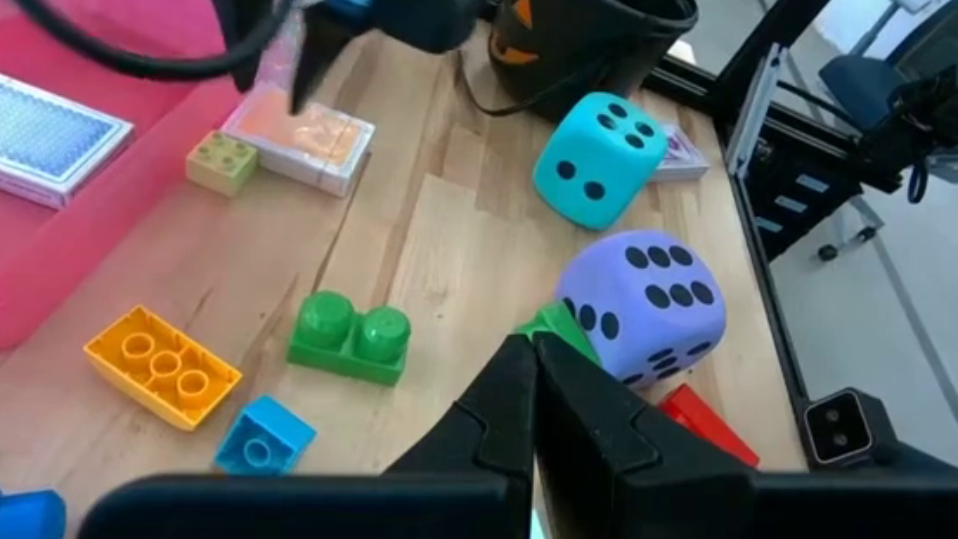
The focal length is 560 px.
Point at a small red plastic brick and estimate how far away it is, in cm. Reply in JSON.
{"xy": [681, 399], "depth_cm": 35.3}
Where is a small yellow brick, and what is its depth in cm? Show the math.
Pixel: (224, 156)
Edge pixels: (210, 188), (232, 138)
Apparent span = sqrt((232 - 210)^2 + (188 - 138)^2) = 55 px
Physical span ≈ 3.6 cm
Depth = focal length * physical span / apparent span = 560 * 3.6 / 55 = 36.7 cm
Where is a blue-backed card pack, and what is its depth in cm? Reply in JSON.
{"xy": [12, 137], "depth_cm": 30.8}
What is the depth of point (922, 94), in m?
0.653
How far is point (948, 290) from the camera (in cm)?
244.3
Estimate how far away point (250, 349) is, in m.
0.306
